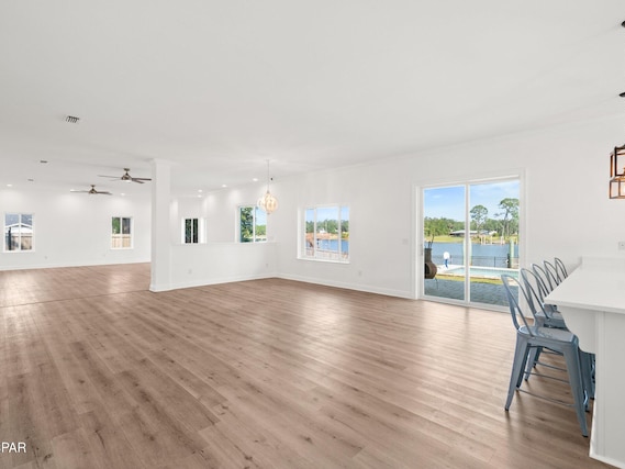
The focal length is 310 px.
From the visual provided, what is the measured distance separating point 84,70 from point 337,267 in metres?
6.10

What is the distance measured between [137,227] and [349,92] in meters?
12.4

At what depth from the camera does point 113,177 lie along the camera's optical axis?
340 inches

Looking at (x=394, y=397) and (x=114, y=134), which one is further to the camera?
(x=114, y=134)

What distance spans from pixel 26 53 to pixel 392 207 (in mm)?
5941

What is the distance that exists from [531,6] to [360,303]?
470 cm

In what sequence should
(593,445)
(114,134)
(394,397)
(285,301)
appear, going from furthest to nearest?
(285,301) → (114,134) → (394,397) → (593,445)

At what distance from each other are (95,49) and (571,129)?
594 cm

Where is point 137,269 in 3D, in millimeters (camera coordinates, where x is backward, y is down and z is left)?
(-10798, 1237, 6173)

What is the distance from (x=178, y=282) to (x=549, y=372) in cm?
684

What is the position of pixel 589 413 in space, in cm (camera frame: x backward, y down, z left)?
(-243, 133, -205)

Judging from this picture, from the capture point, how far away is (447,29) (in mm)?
2474

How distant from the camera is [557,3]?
224 cm

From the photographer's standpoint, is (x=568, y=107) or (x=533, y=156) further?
(x=533, y=156)

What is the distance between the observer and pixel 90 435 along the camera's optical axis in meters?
1.99

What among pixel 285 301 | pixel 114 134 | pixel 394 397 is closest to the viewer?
pixel 394 397

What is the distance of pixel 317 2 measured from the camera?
2142mm

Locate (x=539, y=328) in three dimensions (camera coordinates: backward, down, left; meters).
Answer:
(-2.70, 0.78, -1.88)

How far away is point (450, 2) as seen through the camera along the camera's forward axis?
2.19 m

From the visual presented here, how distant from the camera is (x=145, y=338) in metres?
3.87

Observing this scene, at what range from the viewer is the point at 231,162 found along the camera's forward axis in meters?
7.08

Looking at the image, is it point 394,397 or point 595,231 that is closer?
point 394,397

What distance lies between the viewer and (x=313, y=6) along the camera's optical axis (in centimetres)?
217
